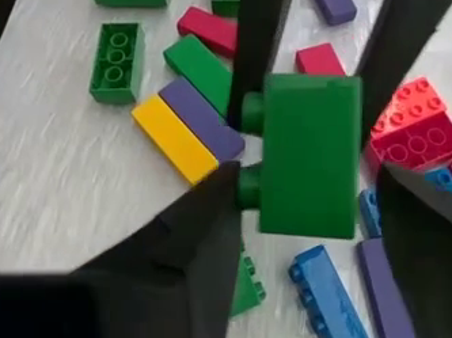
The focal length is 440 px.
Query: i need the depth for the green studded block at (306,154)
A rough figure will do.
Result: Close to 9 cm.
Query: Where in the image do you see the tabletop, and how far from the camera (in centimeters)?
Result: (31,124), 34 cm
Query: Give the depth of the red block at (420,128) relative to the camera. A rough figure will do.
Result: Maybe 32 cm.
